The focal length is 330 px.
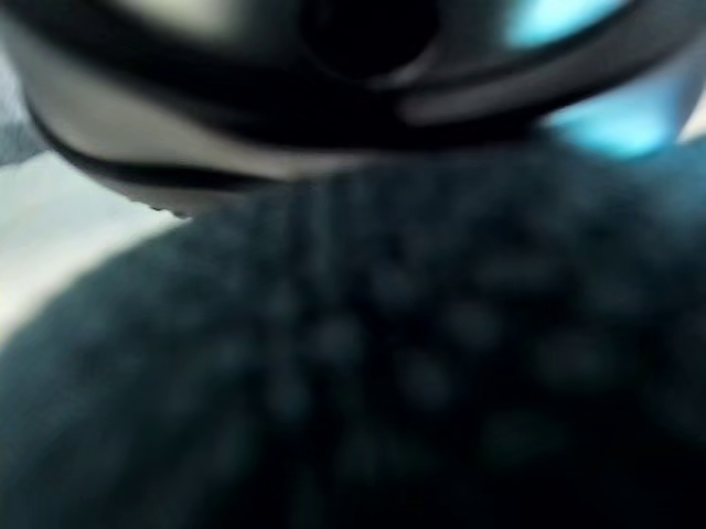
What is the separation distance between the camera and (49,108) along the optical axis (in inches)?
2.69

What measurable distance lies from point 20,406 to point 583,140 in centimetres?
9.6

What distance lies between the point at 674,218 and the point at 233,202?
0.07m

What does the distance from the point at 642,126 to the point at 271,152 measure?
71 mm

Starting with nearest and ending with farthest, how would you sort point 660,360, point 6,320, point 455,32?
point 660,360 → point 455,32 → point 6,320

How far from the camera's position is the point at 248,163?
0.221ft

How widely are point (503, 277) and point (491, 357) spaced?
0.01 m

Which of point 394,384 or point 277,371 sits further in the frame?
point 277,371

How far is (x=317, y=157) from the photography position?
65mm

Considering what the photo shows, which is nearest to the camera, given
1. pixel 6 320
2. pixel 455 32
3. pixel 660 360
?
pixel 660 360

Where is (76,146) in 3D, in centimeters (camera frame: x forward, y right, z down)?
(7.5, -6.6, -2.9)

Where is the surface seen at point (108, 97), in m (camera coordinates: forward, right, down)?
(0.063, -0.049, -0.034)

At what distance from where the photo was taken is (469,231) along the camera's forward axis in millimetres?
46

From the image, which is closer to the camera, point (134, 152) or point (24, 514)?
point (24, 514)

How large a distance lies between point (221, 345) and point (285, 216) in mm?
22

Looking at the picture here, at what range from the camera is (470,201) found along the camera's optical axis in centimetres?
4.8

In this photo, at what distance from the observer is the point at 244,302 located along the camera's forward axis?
56 millimetres

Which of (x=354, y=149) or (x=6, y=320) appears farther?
(x=6, y=320)

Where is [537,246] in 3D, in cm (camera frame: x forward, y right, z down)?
(4.3, 2.2, -0.4)

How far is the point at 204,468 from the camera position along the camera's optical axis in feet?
0.11

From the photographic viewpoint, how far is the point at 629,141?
63mm

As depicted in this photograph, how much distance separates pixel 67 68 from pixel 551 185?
8.6 cm

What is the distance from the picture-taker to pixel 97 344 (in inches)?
2.02
